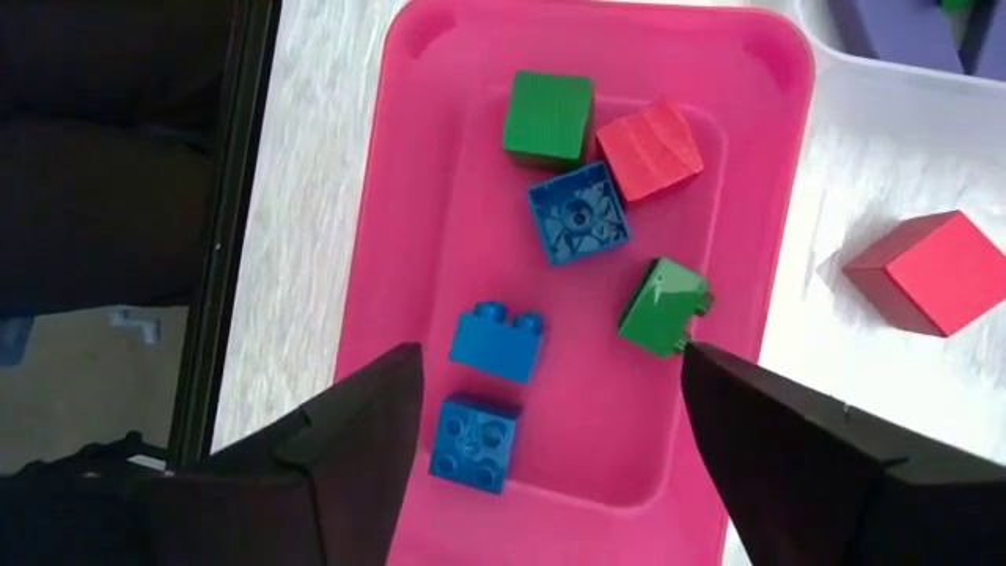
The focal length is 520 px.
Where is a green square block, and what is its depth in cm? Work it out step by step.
Location: (671, 299)
Opposite edges: (646, 348), (688, 271)
Size in the image = √((688 − 646)² + (348 − 271)²) = 88 px
True size ≈ 3.1 cm
Distance = focal length × true size ÷ size in the image = 520 × 3.1 ÷ 88 = 18.3 cm
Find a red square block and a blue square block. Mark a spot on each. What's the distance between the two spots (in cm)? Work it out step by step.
Red square block: pixel (928, 274), depth ≈ 16.8 cm
Blue square block: pixel (574, 202), depth ≈ 20.0 cm
Offset across the image ≈ 11.7 cm
Depth offset = 20.0 − 16.8 = 3.2 cm
Straight-line distance = √(offset across the image² + depth offset²) = √(11.7² + 3.2²) = 12.1 cm
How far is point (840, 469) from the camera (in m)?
0.064
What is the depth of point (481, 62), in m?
0.197
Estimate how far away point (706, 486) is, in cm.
17.0
